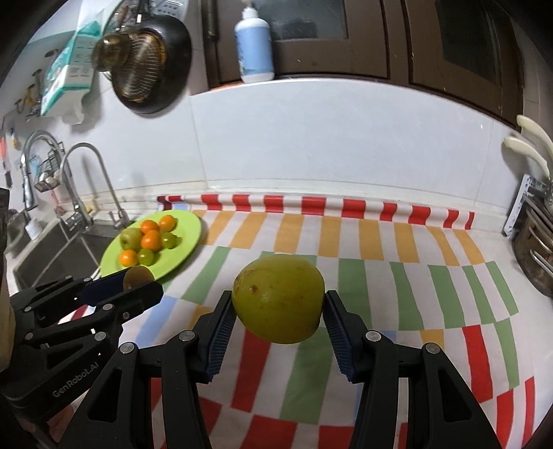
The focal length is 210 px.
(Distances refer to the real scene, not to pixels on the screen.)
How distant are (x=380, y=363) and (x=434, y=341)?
0.674 feet

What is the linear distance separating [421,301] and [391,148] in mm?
250

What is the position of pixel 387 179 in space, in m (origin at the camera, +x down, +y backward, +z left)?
(-0.107, -0.344, -0.198)

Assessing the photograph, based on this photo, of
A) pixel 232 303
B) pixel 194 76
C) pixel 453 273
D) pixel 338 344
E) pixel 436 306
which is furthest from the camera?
pixel 194 76

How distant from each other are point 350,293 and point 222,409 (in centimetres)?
20.2

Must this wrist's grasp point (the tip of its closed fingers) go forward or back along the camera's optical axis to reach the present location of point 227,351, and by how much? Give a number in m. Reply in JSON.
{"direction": "forward", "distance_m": 0.074}

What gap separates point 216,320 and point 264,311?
23 millimetres

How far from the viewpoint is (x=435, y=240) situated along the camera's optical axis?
313mm

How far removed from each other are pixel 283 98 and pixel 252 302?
12.97 inches

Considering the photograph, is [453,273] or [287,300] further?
[453,273]

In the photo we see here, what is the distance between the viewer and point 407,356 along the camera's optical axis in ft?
0.207

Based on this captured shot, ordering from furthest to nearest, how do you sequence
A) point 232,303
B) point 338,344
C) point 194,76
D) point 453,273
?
point 194,76, point 453,273, point 232,303, point 338,344

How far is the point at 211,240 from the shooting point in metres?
0.359

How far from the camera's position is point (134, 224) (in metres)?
0.396

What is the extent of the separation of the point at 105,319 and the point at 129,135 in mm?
504

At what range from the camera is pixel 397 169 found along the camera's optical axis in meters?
0.328

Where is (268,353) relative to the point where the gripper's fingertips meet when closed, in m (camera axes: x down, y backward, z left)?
(0.085, -0.070, 0.013)

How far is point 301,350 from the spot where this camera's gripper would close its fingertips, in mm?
110

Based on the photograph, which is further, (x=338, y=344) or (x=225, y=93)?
(x=225, y=93)

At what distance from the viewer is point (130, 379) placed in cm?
4.5

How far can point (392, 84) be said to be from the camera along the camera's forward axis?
28.1 centimetres

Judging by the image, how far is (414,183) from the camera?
333mm

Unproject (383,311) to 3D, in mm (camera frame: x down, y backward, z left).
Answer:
(90, -225, -126)

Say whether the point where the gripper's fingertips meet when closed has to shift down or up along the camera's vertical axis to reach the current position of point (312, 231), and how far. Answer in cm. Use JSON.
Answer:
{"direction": "up", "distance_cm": 4.8}

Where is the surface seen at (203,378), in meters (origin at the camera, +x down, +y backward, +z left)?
(0.050, -0.060, 0.027)

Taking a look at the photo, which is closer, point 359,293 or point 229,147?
point 359,293

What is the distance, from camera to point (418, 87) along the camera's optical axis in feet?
0.872
